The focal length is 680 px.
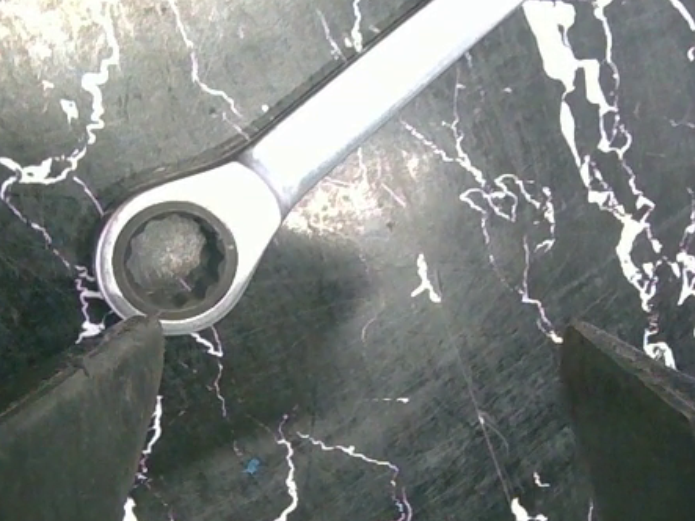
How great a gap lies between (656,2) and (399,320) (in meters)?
0.136

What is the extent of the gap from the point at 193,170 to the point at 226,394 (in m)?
0.059

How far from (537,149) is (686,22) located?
7.6cm

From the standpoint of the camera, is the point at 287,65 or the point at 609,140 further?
the point at 609,140

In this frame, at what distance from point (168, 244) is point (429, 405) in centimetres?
9.3

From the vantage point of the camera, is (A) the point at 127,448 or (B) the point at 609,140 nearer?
(A) the point at 127,448

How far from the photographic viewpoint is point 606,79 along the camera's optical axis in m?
0.215

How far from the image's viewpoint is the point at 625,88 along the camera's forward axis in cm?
21.9

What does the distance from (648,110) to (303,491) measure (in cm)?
16.6

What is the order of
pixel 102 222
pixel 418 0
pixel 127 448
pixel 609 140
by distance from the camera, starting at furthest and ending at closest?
pixel 609 140 → pixel 418 0 → pixel 102 222 → pixel 127 448

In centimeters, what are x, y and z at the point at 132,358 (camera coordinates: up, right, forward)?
(-1.9, -4.1, 13.2)

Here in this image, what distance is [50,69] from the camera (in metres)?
0.151

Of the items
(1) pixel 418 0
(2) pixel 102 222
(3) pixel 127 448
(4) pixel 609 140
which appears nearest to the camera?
(3) pixel 127 448

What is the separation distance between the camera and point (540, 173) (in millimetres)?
210

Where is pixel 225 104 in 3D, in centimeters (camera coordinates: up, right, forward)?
(3.8, -3.0, 16.8)

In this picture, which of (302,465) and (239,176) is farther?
(302,465)

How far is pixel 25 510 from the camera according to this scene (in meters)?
0.092

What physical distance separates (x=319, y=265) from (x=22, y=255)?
0.072 metres

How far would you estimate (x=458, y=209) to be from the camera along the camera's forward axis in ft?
0.657

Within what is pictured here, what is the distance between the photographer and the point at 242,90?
6.64 inches

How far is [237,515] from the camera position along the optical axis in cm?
18.7

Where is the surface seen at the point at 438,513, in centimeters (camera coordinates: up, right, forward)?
(-8.1, 2.9, 21.6)

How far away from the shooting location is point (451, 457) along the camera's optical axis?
0.214 m
